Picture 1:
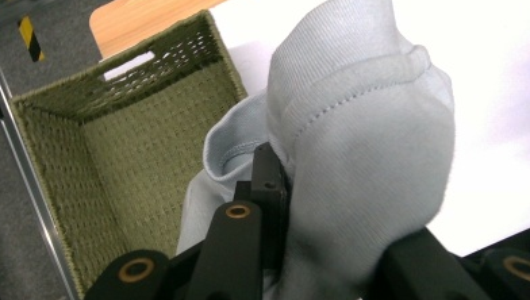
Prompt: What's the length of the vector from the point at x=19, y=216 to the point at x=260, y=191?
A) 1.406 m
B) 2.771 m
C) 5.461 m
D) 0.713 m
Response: A

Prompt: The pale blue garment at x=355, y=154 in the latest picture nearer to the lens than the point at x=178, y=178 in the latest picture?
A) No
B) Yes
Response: B

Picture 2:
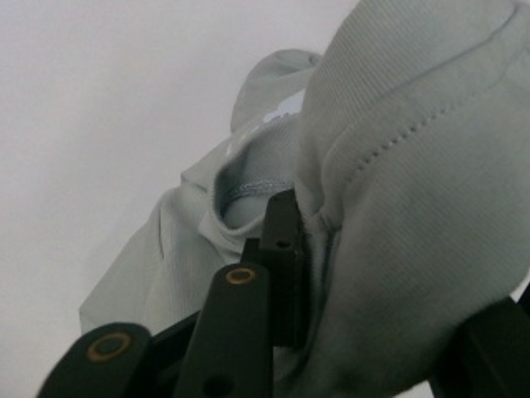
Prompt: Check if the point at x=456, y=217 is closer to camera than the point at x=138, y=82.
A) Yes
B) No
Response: A

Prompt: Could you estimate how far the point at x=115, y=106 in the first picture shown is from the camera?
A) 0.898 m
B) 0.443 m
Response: B

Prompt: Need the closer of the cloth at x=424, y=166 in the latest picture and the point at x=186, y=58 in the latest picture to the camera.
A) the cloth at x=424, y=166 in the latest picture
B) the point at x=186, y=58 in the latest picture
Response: A

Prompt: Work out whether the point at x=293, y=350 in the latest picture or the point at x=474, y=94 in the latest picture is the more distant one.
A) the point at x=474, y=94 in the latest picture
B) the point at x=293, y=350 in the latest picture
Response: B

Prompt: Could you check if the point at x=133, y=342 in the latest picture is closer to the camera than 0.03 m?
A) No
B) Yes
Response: A

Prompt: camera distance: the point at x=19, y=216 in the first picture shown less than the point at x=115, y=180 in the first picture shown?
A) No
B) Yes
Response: A

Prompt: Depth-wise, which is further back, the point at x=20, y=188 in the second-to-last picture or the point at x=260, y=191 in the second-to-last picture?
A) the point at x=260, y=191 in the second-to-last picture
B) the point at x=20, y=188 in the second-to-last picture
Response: B

